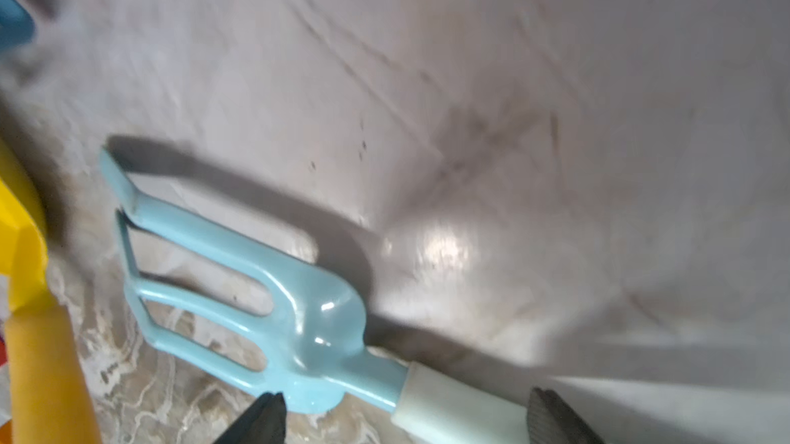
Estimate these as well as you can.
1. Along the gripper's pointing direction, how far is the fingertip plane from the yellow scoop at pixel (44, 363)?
27 mm.
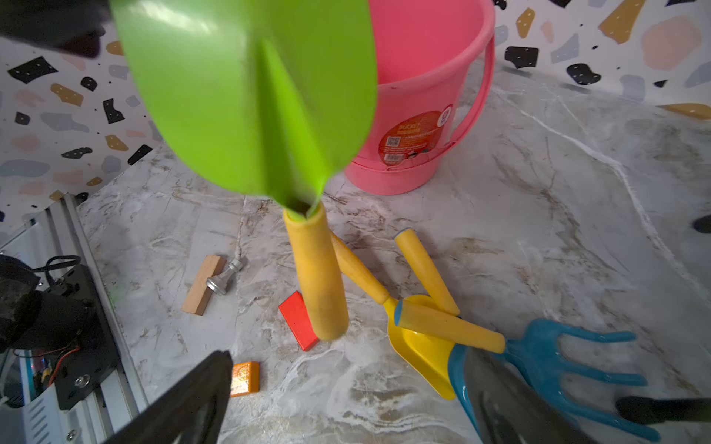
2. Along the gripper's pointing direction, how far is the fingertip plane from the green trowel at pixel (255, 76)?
8 mm.
